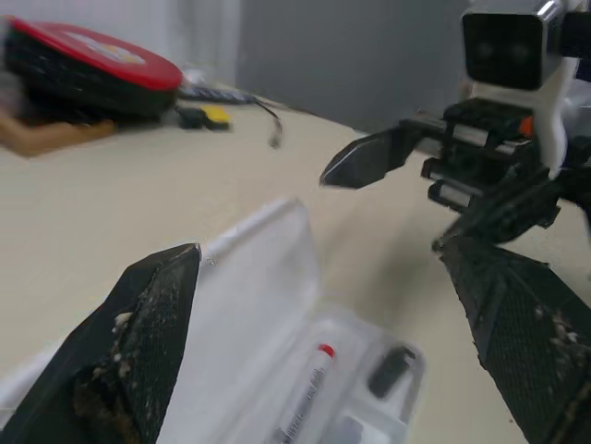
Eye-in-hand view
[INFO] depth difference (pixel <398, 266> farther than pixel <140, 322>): 0.286 m
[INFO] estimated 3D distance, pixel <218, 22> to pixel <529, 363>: 0.987 m
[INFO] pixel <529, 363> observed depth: 0.067 m
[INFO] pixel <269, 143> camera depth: 0.566 m
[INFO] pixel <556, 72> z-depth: 0.167 m
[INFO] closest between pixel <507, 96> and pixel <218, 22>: Pixel <507, 96>
